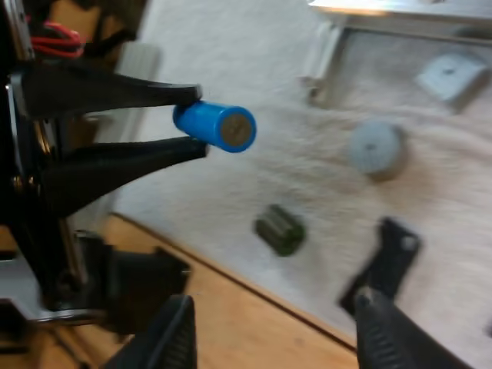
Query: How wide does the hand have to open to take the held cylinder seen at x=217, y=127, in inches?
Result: 0.7 inches
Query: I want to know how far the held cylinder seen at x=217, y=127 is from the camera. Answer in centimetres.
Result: 18.9 centimetres
